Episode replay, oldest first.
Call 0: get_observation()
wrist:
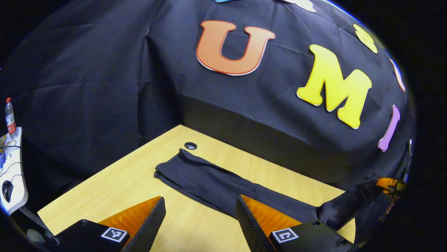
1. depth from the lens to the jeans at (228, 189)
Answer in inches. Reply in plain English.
It's about 15.1in away.
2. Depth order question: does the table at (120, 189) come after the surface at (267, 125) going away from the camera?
no
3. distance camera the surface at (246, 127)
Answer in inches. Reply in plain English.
About 22.7in from the camera.
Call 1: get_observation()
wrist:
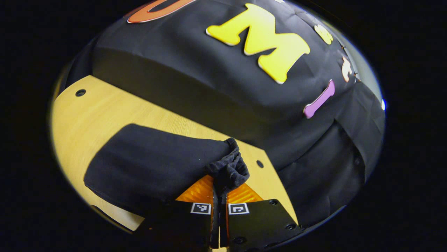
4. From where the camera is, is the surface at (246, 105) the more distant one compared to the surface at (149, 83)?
yes
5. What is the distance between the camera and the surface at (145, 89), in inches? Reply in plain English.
Around 11.3in.
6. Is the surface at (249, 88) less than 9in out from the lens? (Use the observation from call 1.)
no
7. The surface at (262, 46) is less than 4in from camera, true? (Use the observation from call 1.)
no
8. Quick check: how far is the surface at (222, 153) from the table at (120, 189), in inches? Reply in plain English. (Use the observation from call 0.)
Best guess: 16.6in.
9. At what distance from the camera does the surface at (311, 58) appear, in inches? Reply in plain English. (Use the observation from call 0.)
Around 16.5in.
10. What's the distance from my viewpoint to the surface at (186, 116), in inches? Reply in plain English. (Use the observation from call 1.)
The depth is 15.4in.
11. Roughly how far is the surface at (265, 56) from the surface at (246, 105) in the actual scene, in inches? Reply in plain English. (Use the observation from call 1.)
About 8.2in, straight-line.
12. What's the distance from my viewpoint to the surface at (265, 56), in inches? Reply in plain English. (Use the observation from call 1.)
I'd estimate 10.5in.
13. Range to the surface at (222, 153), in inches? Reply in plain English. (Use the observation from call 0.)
The depth is 23.5in.
